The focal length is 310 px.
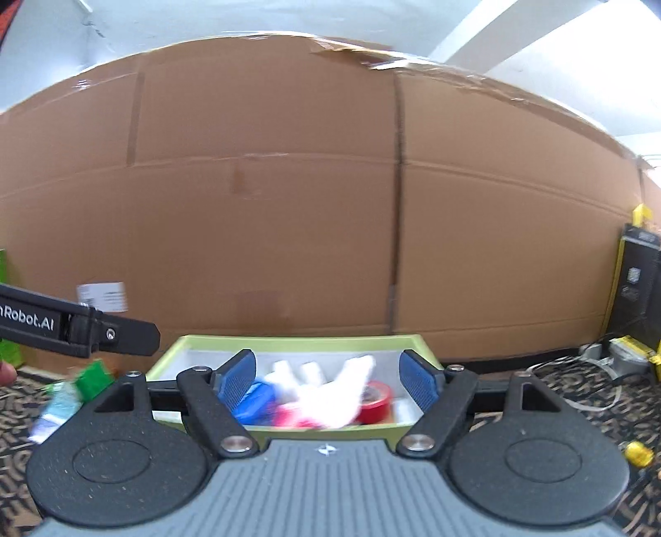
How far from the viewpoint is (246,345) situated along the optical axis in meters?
0.343

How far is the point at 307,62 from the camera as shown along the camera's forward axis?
312 mm

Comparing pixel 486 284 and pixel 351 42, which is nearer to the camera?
pixel 351 42

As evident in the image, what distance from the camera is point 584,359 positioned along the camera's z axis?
0.416m

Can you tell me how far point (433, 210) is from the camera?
368mm

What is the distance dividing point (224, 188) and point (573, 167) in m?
0.552

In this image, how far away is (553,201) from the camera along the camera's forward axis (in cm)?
38.0

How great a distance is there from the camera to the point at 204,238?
13.56 inches

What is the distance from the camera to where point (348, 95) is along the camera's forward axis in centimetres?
32.8

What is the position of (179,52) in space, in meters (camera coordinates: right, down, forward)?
(-0.194, -0.299, 0.283)

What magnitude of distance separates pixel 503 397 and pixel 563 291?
492 millimetres

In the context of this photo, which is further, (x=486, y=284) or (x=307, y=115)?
(x=486, y=284)

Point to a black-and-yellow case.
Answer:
[638,289]

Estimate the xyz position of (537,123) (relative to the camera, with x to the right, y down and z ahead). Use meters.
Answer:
(0.335, -0.252, 0.358)

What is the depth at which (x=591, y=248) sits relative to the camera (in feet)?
1.321

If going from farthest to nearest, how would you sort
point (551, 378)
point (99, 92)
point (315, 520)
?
point (551, 378) → point (99, 92) → point (315, 520)

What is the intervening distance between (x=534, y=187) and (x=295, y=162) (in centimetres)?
35.3

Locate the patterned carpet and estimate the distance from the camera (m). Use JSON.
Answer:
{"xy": [578, 397], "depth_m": 0.310}

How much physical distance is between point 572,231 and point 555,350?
0.712 feet
